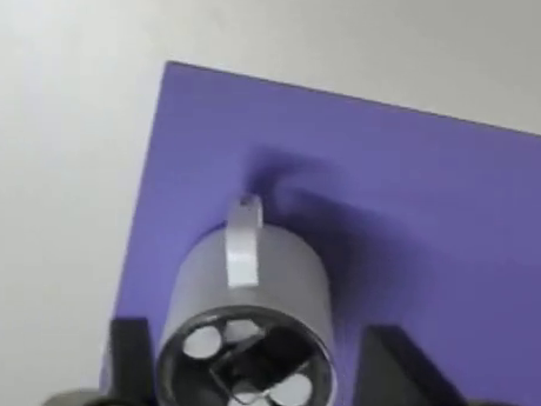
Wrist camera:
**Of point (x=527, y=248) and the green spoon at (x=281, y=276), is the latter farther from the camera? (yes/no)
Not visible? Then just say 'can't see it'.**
can't see it

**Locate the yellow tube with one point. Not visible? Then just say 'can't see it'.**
can't see it

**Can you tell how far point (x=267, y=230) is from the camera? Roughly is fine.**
Approx. 46 cm.

